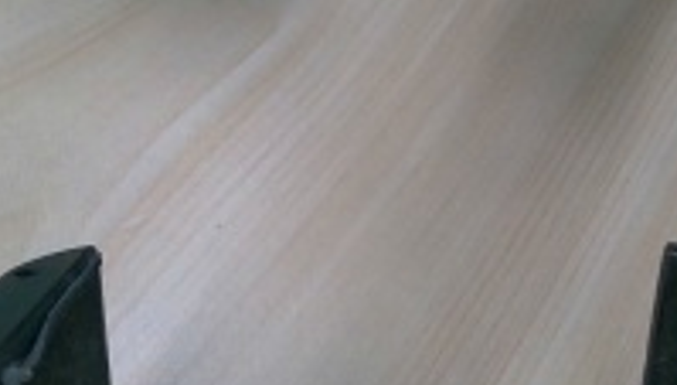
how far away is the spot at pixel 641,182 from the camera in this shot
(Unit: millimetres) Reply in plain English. Close to 172 mm.
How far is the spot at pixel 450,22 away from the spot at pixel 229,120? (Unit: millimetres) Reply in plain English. About 65 mm.
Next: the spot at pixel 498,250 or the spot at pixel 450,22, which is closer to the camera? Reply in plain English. The spot at pixel 498,250, I think.
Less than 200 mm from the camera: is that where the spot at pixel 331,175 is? Yep
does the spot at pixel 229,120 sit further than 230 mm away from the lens Nope
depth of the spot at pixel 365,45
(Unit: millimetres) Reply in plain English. Maybe 179 mm.
